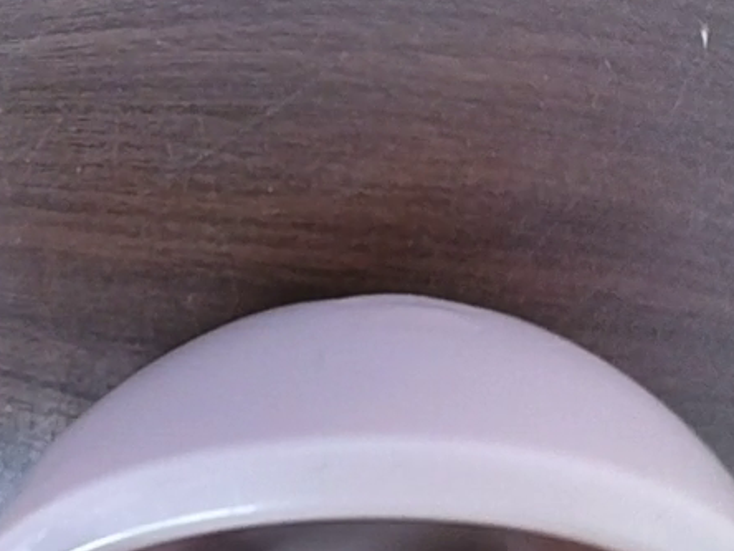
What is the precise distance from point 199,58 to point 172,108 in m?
0.01

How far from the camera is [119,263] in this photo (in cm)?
10.0

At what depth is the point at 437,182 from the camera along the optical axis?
100 millimetres

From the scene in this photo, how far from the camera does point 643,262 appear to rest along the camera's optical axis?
0.10 meters

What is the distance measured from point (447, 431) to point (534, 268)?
2.19 inches

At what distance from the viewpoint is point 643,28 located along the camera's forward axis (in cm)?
10.2

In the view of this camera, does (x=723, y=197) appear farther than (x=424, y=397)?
Yes

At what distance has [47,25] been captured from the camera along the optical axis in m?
0.10

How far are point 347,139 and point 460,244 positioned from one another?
2.8 centimetres

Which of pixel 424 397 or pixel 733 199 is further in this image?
pixel 733 199

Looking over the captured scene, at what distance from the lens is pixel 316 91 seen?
0.10 m

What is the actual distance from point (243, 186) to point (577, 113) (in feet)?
0.21

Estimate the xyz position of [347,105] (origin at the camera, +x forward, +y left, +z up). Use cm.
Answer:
(10.2, 0.3, 3.2)

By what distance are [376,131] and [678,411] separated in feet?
0.26

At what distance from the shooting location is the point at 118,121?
0.10 metres

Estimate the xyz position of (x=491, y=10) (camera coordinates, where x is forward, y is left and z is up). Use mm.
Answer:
(103, -26, 53)

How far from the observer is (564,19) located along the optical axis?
10.3cm

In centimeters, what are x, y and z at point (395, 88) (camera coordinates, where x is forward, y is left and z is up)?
(10.2, -0.6, 3.5)

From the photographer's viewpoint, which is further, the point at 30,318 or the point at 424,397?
the point at 30,318

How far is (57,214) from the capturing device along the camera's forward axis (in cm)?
10.1

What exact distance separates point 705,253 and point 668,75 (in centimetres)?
3.8
